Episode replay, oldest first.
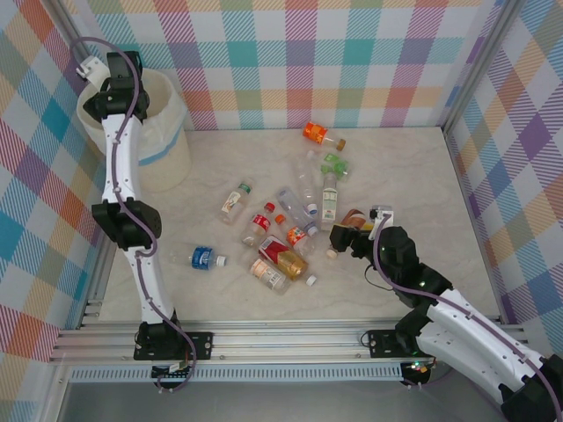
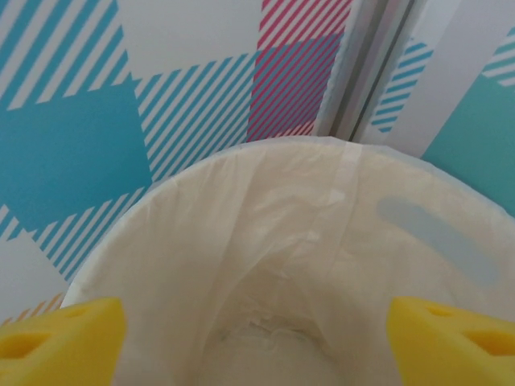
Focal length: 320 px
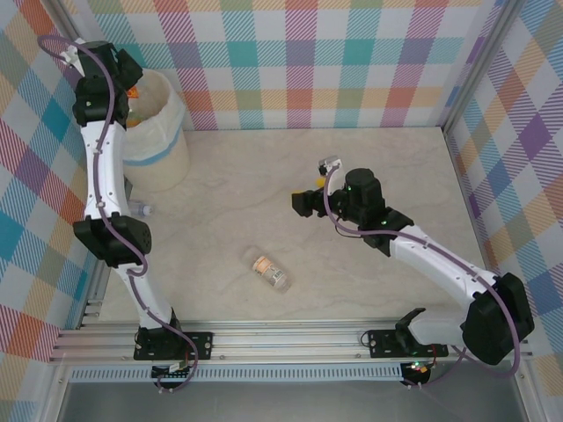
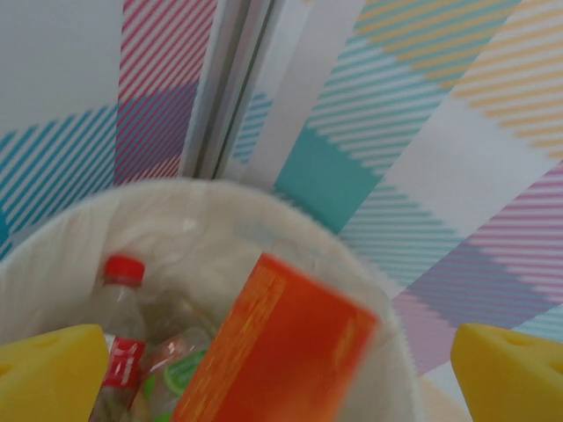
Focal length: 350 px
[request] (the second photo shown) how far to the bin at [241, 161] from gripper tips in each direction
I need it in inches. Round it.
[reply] left: 0, up: 0 and forward: 5
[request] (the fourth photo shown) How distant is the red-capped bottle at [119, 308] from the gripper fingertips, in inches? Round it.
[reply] 8
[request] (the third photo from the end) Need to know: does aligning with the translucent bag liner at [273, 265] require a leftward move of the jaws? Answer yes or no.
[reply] No
